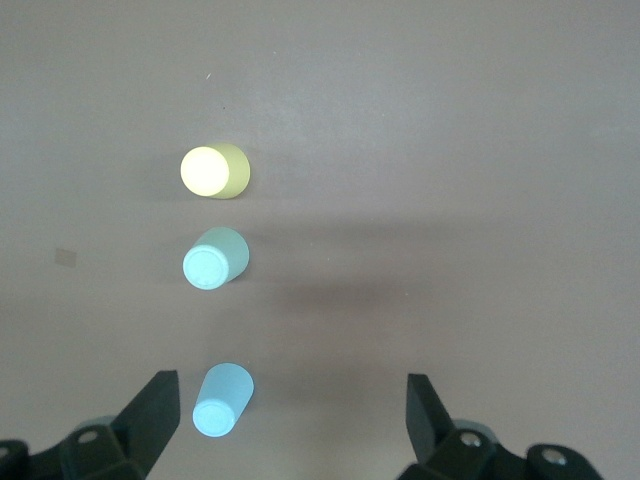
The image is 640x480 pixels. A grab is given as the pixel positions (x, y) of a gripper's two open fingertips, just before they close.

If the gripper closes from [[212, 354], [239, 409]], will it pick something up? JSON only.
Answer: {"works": false, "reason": "finger_hits_object"}

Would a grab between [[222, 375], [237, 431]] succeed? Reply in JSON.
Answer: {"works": true}

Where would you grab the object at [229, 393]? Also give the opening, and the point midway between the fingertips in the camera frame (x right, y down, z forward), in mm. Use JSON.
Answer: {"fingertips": [[192, 392], [248, 415]], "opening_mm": 82, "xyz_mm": [-138, 221, 522]}

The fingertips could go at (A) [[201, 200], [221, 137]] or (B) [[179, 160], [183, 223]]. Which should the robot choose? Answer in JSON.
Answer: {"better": "A", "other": "slips"}

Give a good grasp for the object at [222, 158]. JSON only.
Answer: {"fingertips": [[214, 139], [217, 203]]}

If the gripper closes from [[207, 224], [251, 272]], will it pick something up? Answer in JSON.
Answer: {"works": false, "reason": "slips"}

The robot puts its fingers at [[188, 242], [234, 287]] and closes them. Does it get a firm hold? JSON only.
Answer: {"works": true}

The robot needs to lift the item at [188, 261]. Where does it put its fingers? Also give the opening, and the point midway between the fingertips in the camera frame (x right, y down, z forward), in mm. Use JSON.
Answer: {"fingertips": [[195, 235], [238, 284]], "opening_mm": 82, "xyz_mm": [-135, 23, 494]}

